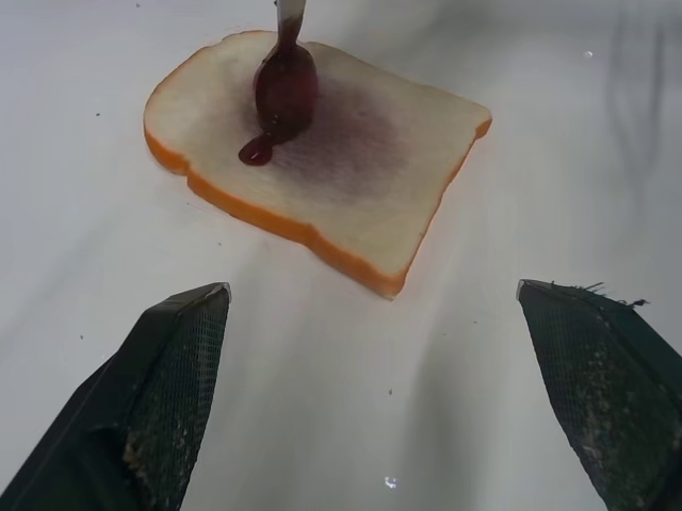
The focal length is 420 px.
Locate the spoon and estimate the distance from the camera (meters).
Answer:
(286, 80), 0.159 meters

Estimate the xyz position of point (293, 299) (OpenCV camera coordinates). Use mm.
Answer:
(-17, 15, 151)

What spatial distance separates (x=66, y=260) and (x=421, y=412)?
0.445 ft

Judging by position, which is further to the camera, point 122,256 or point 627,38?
point 627,38

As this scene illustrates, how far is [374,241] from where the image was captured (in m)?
0.15

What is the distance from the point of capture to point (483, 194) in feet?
0.59

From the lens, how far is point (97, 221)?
161mm

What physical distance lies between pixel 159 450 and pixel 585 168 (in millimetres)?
203

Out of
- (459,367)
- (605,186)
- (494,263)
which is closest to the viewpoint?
(459,367)

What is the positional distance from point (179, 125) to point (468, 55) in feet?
0.52

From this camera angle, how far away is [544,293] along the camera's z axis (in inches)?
3.53

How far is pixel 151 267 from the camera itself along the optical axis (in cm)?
15.3

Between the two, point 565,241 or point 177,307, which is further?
point 565,241

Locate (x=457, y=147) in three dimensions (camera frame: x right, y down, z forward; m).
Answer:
(0.050, -0.047, 0.180)

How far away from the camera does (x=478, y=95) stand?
213 mm

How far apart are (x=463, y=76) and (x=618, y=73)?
91 mm

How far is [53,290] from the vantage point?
0.14 meters

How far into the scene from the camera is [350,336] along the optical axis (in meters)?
0.14
